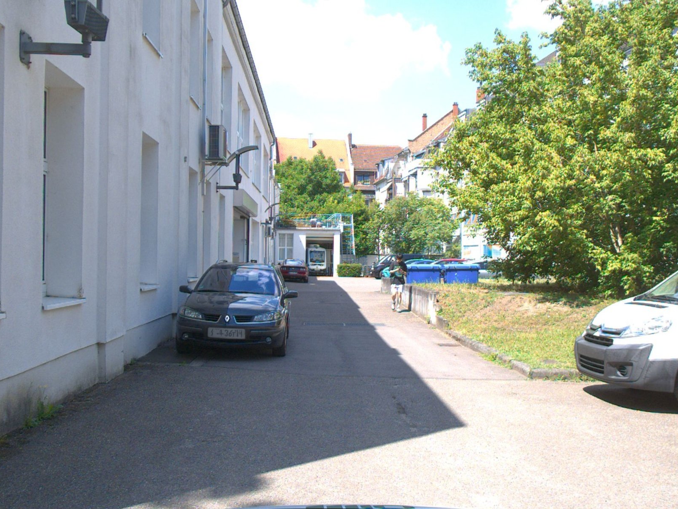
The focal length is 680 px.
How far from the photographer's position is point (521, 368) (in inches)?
398

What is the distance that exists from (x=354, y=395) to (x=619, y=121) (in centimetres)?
1035

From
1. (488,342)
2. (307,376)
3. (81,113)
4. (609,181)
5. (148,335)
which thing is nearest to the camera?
(81,113)

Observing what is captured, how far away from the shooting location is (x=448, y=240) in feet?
211

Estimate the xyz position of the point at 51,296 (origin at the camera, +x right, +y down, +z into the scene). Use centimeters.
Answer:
(-319, 44, 752)

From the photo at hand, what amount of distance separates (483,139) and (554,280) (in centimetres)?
444

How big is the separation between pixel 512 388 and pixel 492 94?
487 inches

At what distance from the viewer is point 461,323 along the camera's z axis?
15.9m

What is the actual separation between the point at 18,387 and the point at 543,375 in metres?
6.79

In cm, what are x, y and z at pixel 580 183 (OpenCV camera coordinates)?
(569, -159, 1624)

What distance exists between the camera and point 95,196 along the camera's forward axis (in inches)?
311

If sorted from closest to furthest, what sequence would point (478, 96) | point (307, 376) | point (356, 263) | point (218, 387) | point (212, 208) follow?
point (218, 387) < point (307, 376) < point (212, 208) < point (478, 96) < point (356, 263)

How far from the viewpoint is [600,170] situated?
16354 mm

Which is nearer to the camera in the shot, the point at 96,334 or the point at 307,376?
the point at 96,334

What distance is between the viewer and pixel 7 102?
5.59 metres

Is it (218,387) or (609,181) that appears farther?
(609,181)

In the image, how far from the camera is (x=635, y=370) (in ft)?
24.9

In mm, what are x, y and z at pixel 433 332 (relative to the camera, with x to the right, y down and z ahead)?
(2211, 1733, 16062)

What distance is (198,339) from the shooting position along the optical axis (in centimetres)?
1023

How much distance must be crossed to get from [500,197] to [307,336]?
20.7 ft

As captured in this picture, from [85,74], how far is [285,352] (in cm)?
523

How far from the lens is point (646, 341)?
7.56 metres

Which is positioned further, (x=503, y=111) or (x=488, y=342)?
(x=503, y=111)
